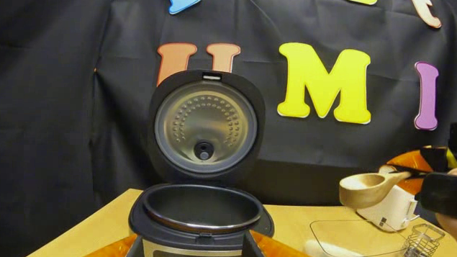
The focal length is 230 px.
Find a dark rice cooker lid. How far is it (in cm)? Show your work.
Position in the image: (207, 101)
Edge pixels: (151, 124), (262, 131)
Apparent span = sqrt((262 - 151)^2 + (131 - 124)^2) = 111 px
Actual span: about 20.9 cm
Depth = focal length * actual span / apparent span = 230 * 20.9 / 111 = 43.3 cm
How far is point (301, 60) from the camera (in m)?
0.68
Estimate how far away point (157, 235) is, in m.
0.25
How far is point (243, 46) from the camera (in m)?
0.77
